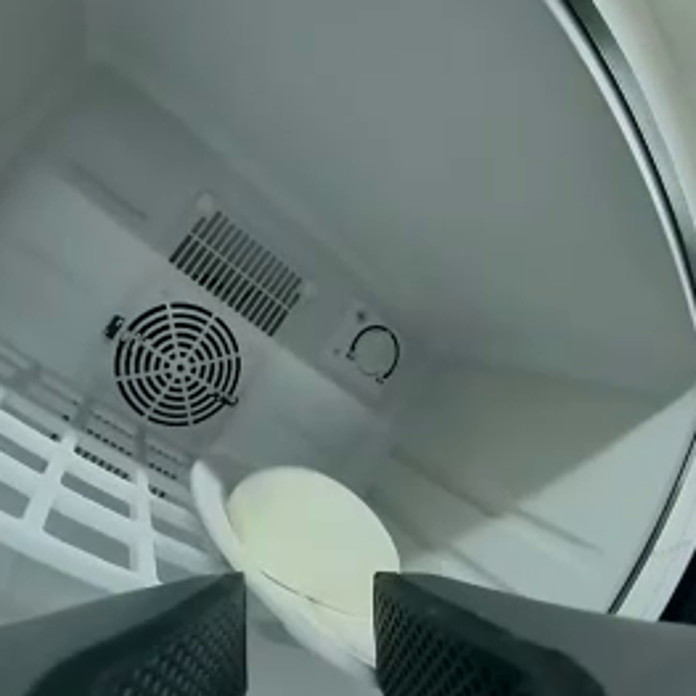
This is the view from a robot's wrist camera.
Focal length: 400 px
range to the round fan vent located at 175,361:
24.8 centimeters
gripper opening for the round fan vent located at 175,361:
8.3 centimeters
